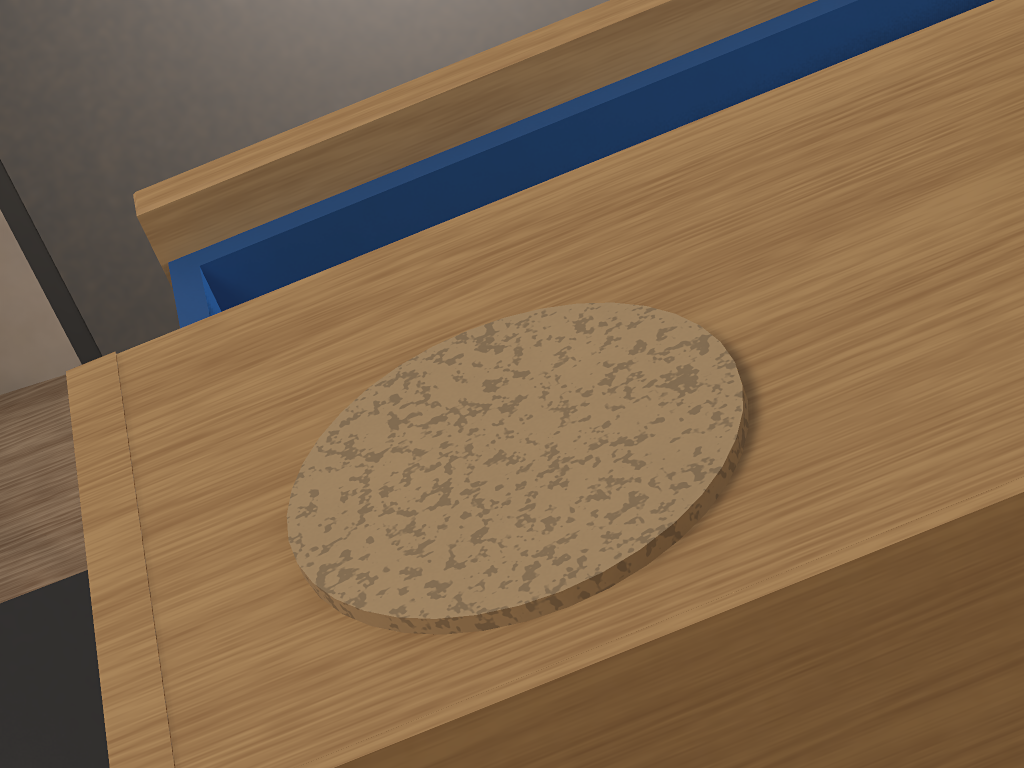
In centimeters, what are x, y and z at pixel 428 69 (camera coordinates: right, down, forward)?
(-3.0, -11.3, 97.6)

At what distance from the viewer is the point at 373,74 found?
0.97 meters

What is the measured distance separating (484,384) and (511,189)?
0.537 feet

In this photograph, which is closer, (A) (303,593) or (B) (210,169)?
(A) (303,593)

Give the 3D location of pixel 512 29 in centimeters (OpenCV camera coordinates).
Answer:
(0.0, -12.7, 96.9)

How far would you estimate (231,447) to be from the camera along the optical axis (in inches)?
22.48

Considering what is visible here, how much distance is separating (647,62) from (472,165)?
0.174ft

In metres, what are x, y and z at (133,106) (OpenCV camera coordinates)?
(-0.136, -0.100, 0.975)

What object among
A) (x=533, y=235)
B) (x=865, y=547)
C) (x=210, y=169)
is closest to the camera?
(x=865, y=547)

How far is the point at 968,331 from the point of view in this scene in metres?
0.52

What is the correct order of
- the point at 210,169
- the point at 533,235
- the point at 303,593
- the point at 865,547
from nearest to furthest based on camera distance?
the point at 865,547 < the point at 303,593 < the point at 533,235 < the point at 210,169

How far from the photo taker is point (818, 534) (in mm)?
487

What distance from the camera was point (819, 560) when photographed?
481 millimetres

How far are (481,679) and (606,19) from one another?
26.0cm

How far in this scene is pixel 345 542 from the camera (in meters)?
0.52

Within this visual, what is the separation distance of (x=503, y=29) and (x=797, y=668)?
51.5 cm

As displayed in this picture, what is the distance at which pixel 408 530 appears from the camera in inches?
20.50

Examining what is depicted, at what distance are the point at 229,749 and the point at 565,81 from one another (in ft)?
0.86

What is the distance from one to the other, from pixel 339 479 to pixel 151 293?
49.1 cm

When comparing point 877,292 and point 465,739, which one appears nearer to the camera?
point 465,739

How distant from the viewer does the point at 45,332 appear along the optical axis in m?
3.22

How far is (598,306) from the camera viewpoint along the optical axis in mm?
560

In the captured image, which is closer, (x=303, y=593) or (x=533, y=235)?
(x=303, y=593)
